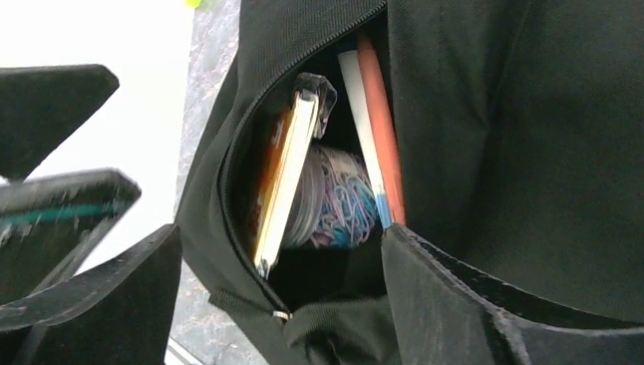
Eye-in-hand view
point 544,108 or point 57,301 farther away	Point 544,108.
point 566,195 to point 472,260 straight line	0.047 m.
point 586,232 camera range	0.165 m.
